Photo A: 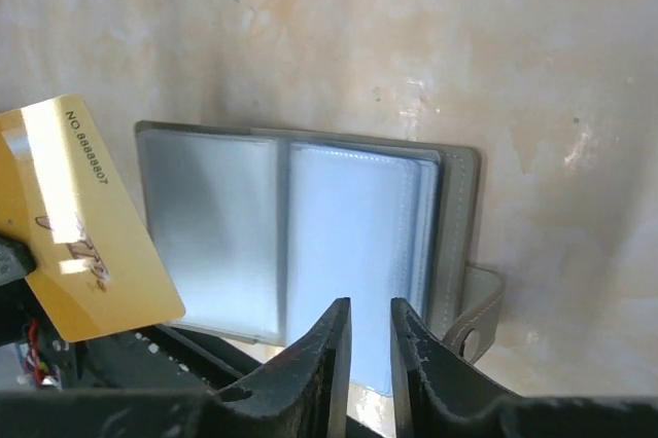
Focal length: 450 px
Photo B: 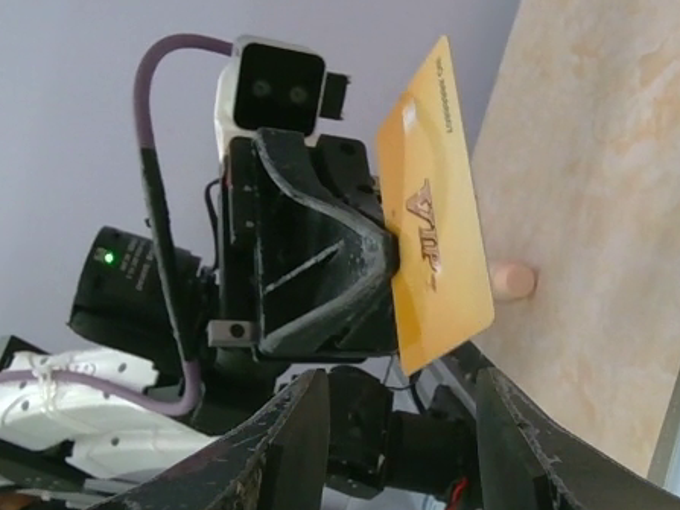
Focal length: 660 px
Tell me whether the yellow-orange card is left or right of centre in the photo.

right

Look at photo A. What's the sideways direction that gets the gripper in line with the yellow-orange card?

left

